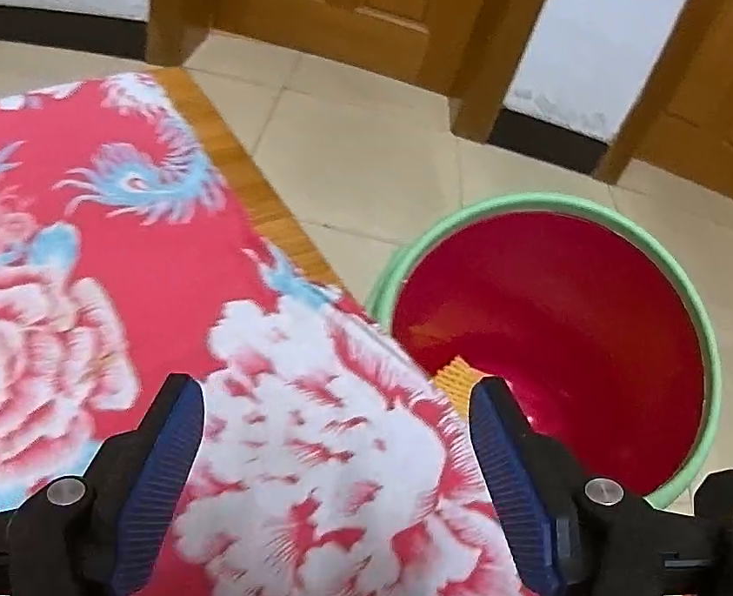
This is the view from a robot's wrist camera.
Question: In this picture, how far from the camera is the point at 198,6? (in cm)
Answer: 131.4 cm

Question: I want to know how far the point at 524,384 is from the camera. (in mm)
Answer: 540 mm

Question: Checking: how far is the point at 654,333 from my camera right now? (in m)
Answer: 0.382 m

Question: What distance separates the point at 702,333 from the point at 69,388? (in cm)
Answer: 38.7 cm

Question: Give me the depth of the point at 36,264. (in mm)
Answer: 234 mm

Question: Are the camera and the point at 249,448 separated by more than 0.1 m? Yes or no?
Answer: yes

